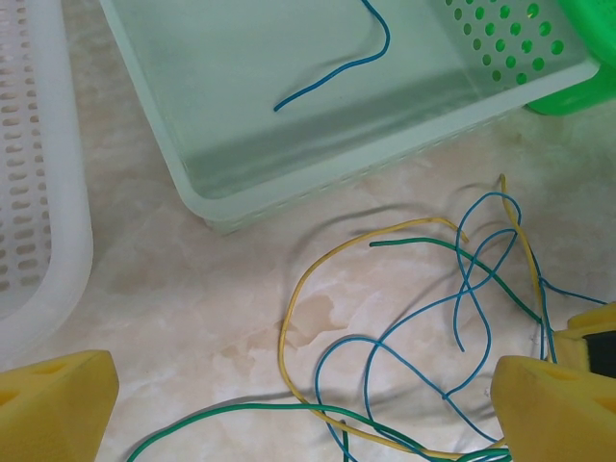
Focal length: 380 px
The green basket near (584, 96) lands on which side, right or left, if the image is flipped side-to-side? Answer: left
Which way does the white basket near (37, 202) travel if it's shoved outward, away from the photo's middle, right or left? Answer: left
